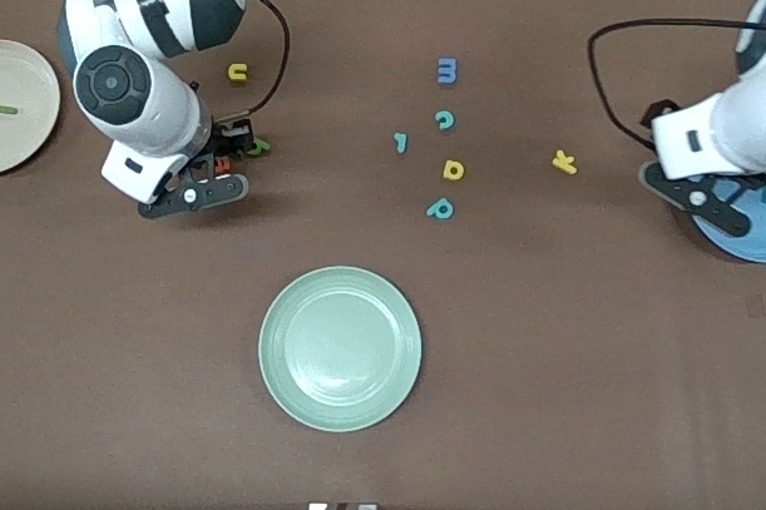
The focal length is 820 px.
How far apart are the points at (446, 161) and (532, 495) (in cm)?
42.9
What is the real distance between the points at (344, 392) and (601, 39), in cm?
60.7
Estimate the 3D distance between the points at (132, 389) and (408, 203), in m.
0.42
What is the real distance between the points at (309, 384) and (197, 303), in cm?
17.6
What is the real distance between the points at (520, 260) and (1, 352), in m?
0.67
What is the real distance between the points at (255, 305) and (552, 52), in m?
0.54
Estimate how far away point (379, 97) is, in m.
1.14
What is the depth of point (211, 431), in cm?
100.0
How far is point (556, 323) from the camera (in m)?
1.04
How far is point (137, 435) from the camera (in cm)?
99.9
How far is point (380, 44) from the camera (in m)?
1.17
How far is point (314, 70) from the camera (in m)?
1.16
